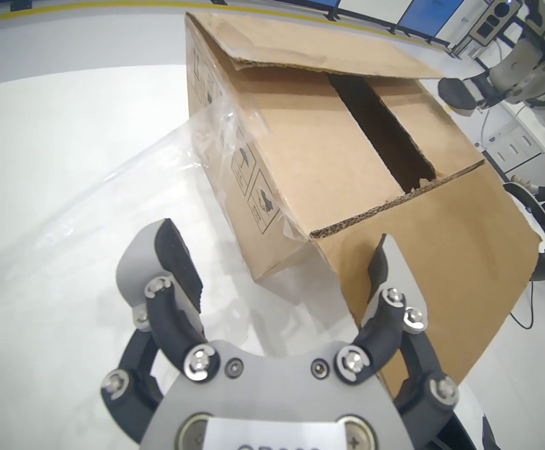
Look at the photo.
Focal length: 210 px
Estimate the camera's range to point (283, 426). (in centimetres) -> It's 4.5 centimetres away.
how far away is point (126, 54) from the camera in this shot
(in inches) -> Depth: 45.8 inches.
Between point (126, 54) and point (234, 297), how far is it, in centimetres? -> About 170.9 centimetres apart.
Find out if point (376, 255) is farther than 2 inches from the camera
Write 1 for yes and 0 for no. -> 1
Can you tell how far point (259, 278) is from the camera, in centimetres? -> Roughly 24.1 centimetres from the viewpoint.
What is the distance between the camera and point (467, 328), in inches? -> Roughly 5.4 inches from the viewpoint.
